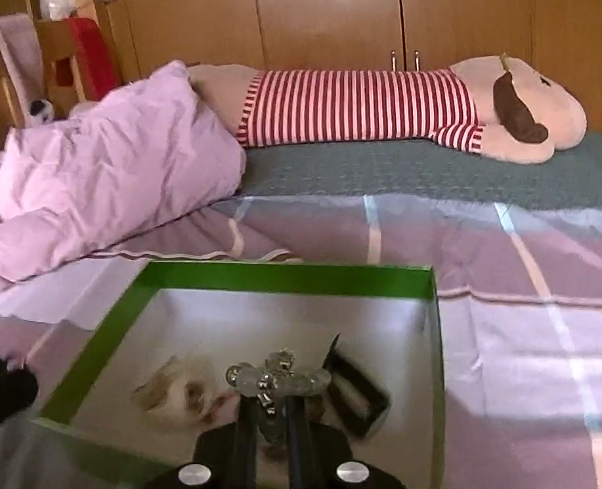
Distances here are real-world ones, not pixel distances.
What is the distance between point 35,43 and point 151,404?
864mm

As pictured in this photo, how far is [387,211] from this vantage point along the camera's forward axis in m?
0.57

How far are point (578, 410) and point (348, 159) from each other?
0.62 meters

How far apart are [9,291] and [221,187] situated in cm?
37.5

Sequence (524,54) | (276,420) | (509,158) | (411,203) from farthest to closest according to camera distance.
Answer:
(524,54), (509,158), (411,203), (276,420)

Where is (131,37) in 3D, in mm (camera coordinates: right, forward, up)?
(-484, 1014, 633)

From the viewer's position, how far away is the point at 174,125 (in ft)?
2.03

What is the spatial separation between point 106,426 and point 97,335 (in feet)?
0.26

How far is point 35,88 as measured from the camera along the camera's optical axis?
725 millimetres

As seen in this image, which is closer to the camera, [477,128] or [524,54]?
[477,128]

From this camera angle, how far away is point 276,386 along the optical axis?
0.419 feet

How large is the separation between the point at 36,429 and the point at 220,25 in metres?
1.06

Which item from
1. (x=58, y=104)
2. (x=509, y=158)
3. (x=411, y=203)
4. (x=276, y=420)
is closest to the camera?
(x=276, y=420)

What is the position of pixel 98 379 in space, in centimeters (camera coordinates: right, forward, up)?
(-17.1, 29.8, -11.2)

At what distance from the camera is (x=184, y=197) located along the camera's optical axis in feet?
1.97

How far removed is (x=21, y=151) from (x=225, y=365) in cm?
50.6

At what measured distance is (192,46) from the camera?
3.380ft

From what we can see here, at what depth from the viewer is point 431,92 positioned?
824 millimetres

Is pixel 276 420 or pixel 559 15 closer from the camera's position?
pixel 276 420

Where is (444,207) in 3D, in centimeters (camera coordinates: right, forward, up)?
(20.9, 56.4, 5.8)

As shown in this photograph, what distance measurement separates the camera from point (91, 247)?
541mm

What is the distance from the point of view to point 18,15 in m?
0.64

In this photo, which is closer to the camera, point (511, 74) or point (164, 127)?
point (164, 127)
